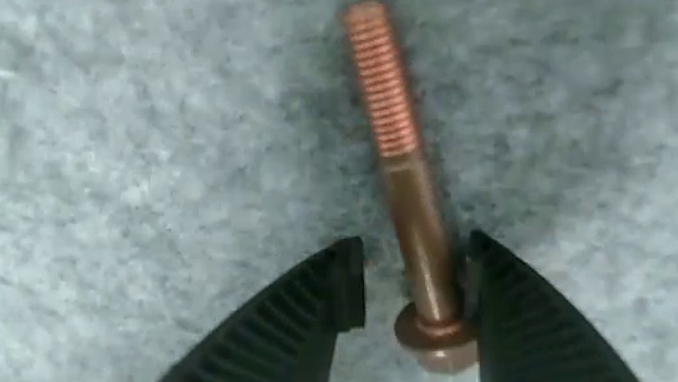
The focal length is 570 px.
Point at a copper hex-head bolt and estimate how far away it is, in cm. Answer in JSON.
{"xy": [429, 328], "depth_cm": 11.1}
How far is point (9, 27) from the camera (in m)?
0.10
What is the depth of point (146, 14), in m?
0.10
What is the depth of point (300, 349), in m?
0.10
